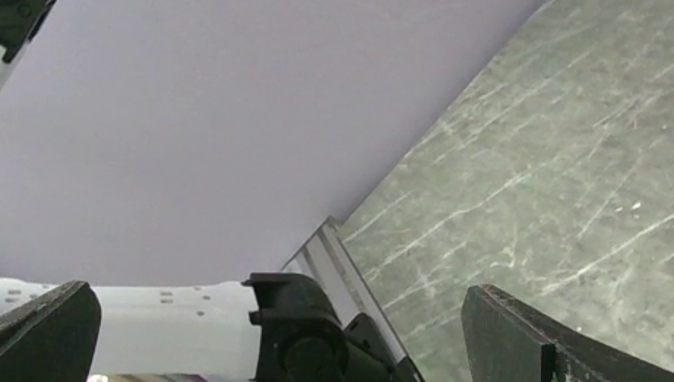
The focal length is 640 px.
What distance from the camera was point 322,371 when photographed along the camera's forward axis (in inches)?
18.08

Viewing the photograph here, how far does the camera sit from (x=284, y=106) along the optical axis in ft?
2.380

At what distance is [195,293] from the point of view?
0.460 metres

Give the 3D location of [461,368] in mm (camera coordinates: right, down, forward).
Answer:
(98, 140, 502)

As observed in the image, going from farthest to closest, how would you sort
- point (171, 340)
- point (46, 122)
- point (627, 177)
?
point (46, 122) > point (627, 177) > point (171, 340)

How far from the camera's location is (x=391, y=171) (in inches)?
29.87

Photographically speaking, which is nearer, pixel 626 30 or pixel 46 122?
pixel 626 30

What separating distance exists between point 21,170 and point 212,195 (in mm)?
211

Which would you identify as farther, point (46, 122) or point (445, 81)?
point (445, 81)

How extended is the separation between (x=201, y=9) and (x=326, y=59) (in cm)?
14.7

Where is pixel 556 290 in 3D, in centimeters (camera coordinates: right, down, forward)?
(16.3, 7.5, 48.0)

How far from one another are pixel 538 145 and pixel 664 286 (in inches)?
8.04

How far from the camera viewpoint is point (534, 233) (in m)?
0.531

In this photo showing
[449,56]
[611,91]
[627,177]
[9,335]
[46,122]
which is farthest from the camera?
[449,56]

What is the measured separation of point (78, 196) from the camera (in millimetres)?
702

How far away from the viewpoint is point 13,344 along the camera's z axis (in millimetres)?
103

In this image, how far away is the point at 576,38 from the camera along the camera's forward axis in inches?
25.47

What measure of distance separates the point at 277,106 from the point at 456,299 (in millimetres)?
308

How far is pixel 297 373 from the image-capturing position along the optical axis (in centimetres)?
45.4

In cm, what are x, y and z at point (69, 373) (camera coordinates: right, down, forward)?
(-5.6, 3.8, 12.7)

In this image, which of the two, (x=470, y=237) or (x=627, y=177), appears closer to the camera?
(x=627, y=177)

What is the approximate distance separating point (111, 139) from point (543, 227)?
45.5cm

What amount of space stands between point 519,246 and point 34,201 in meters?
0.516
